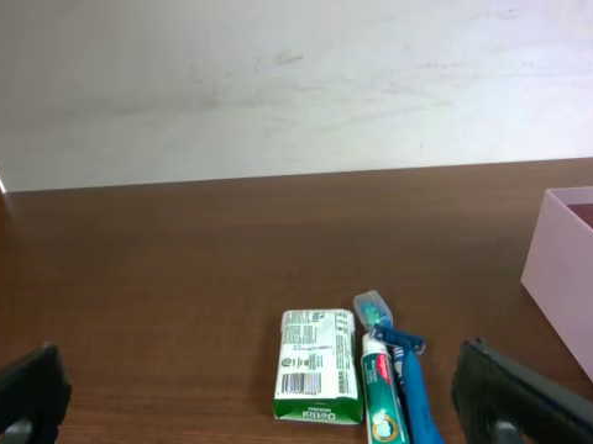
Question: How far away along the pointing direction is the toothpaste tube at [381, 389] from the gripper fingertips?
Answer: 11.4 cm.

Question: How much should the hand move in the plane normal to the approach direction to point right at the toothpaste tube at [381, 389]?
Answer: Right: 7.7 cm and down: 13.9 cm.

